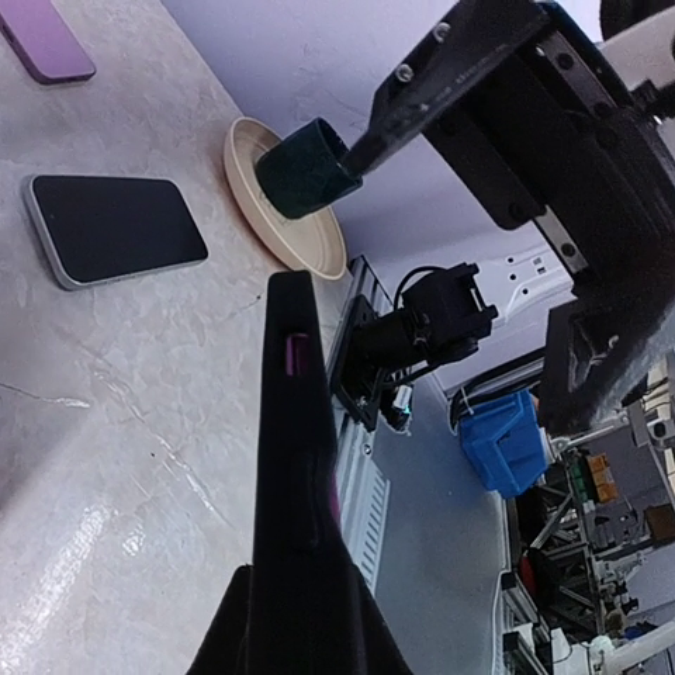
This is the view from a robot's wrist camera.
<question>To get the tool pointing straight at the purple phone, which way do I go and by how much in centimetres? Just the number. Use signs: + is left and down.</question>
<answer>18.8, -16.8</answer>
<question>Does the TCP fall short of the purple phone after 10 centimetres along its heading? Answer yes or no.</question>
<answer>yes</answer>
